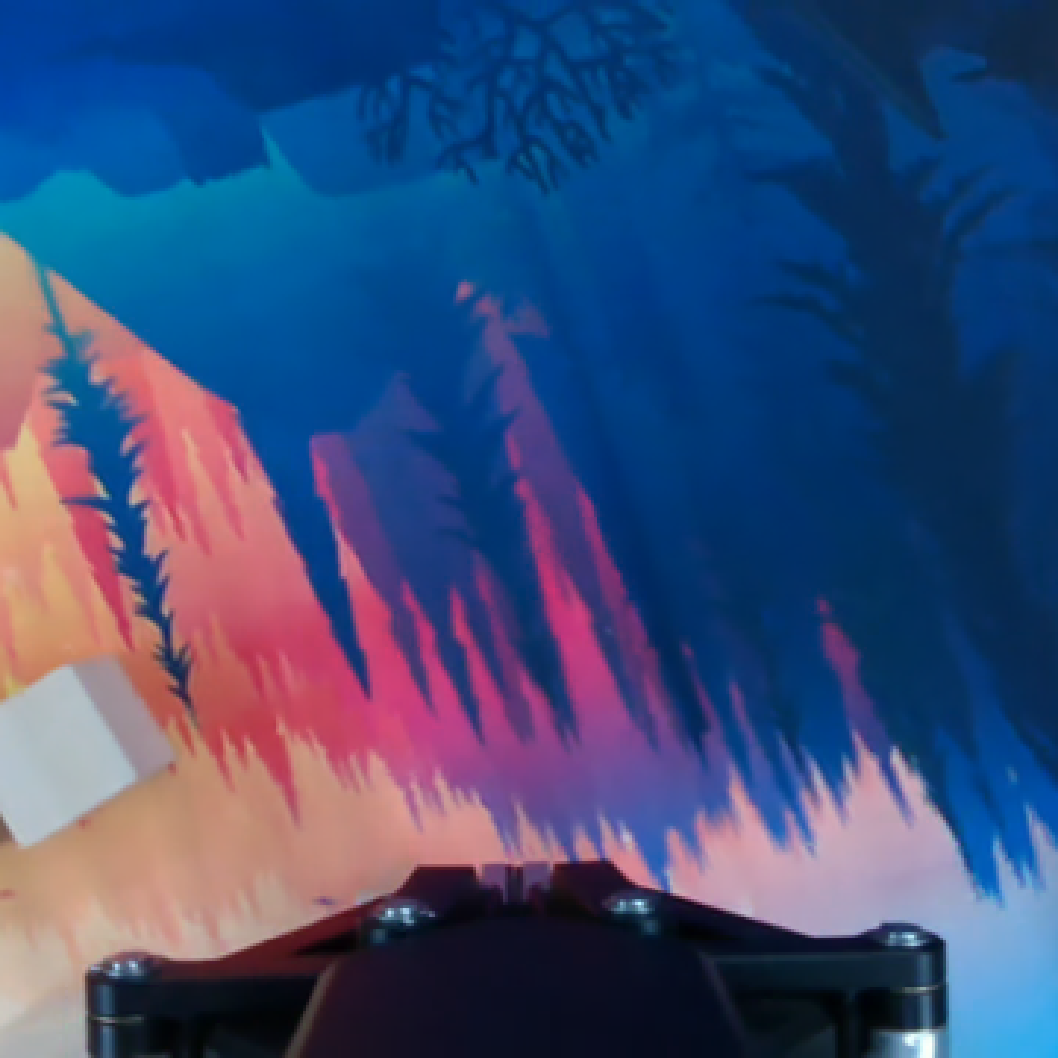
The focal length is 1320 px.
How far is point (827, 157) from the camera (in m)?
0.319
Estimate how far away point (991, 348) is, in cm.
31.6
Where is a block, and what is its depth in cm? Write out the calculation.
Pixel: (66, 745)
Opposite edges: (30, 689), (98, 802)
Size in the image = sqrt((98 - 30)^2 + (802 - 689)^2) = 132 px
True size ≈ 2.9 cm
Depth = focal length * true size / size in the image = 1320 * 2.9 / 132 = 29.0 cm
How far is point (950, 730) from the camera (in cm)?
31.4
